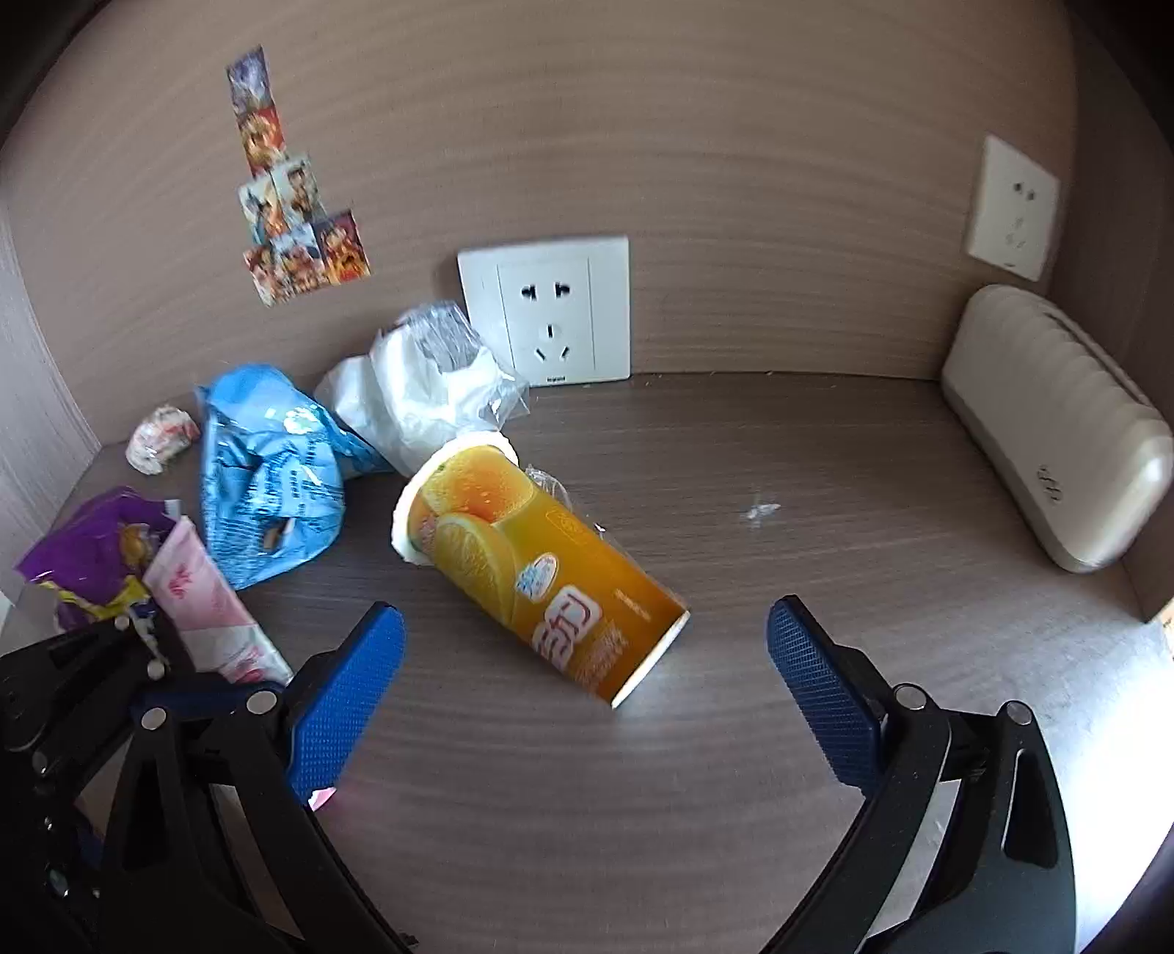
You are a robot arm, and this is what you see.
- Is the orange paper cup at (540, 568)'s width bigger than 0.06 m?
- No
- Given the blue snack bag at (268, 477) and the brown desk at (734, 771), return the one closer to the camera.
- Should be the brown desk.
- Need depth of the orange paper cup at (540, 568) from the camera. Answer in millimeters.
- Approximately 123 mm.
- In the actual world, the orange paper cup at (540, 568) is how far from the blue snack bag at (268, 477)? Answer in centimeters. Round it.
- My estimate is 11 cm.
